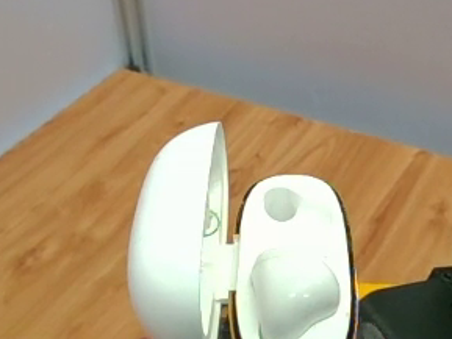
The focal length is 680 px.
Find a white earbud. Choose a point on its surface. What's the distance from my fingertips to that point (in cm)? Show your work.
Where the fingertips would meet: pixel (296, 334), depth ~ 14.9 cm
White earbud: pixel (293, 280), depth ~ 11.5 cm
Forward = object depth - fingertip depth = 11.5 - 14.9 = -3.4 cm
Right of the fingertips ~ 0.0 cm
Down from the fingertips ~ -1.3 cm
Straight-line distance = sqrt(forward**2 + right**2 + down**2) = sqrt((-3.4)**2 + 0.0**2 + (-1.3)**2) = 3.6 cm
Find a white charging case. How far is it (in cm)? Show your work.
Location: (196, 280)
Edges: (135, 216), (355, 338)
Size in the image = sqrt((355 - 135)**2 + (338 - 216)**2) = 252 px
Real size ~ 4.2 cm
Distance from the camera = focal length * real size / size in the image = 680 * 4.2 / 252 = 11.3 cm
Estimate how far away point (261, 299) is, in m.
0.115
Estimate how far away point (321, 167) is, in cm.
80.2
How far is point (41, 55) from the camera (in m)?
0.841
